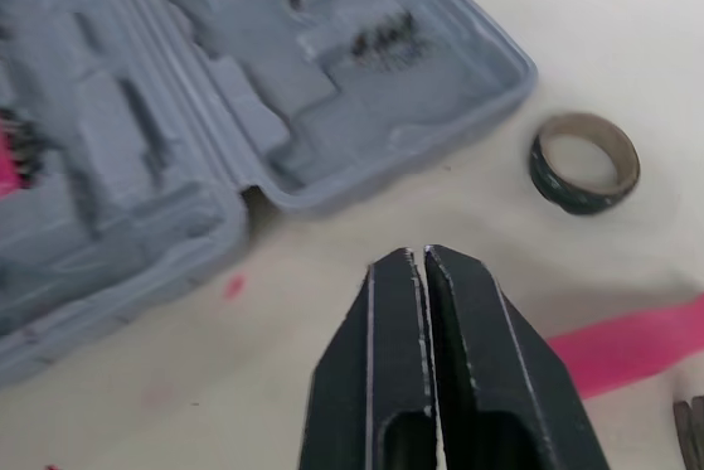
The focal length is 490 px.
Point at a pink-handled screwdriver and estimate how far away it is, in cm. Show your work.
Location: (634, 342)
Edges: (657, 309), (675, 363)
Size in pixels = √((675 - 657)² + (363 - 309)²) = 57 px
True size ≈ 1.8 cm
Distance from the camera = focal length × true size / size in pixels = 490 × 1.8 / 57 = 15.5 cm
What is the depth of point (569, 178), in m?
0.20
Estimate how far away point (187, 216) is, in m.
0.19
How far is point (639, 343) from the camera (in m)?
0.16
